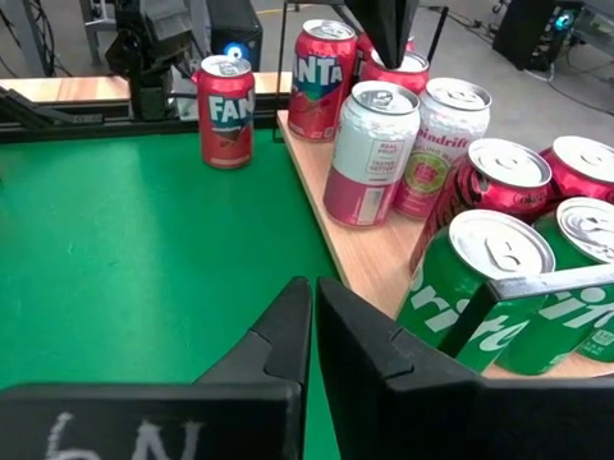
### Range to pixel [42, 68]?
Approximately 1.380 m.

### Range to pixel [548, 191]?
Approximately 0.287 m.

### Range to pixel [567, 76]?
Approximately 3.113 m.

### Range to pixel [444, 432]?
Approximately 0.045 m.

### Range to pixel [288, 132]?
Approximately 0.503 m.

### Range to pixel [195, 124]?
Approximately 0.554 m.

